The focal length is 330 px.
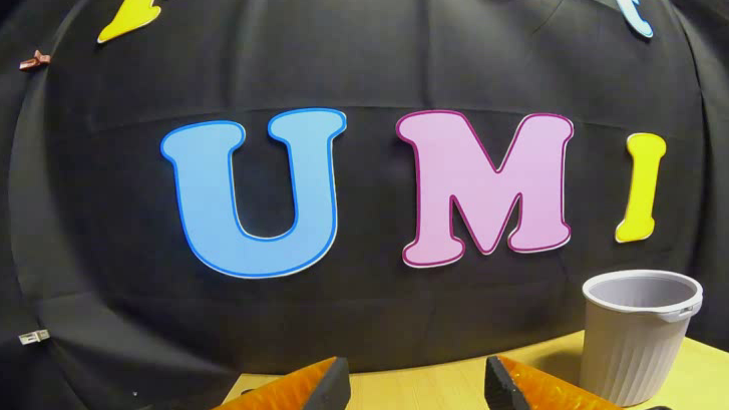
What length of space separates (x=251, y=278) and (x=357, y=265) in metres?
0.174

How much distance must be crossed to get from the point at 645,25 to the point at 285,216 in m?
0.937

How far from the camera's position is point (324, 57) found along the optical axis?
431 millimetres

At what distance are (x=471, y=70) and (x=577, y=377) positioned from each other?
2.111ft

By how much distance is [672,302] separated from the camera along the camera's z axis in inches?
13.47

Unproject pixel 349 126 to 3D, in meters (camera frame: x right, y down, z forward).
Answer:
(-0.024, -0.128, 0.452)

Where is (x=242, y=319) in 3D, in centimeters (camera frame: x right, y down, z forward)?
(-21.8, 21.8, 49.5)

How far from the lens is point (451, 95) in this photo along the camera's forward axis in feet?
1.473

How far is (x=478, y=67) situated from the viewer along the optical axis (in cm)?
44.1

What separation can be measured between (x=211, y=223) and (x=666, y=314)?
66.5cm

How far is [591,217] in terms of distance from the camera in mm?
488

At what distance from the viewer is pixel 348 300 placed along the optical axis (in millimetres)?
497

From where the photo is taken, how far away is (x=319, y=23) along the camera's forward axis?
1.386ft

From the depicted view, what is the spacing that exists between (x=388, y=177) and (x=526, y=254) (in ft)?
0.931

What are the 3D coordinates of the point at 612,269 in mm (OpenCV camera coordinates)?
(507, 150, 507)

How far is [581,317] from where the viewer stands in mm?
529

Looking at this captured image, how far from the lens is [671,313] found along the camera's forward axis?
0.244 meters

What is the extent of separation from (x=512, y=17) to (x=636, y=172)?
1.401 feet
